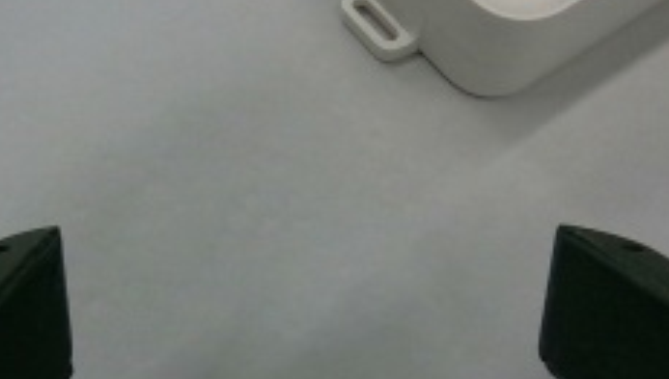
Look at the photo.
Which one's nearer, the point at (299, 53) or the point at (39, 273)? the point at (39, 273)
Give the depth of the point at (421, 230) relative to the camera. 141mm
what's the real distance the point at (615, 4) to the point at (421, 230) 65mm
Is the point at (204, 221) out past 300mm from the camera? nope
Depth reading at the point at (380, 7)? 162mm
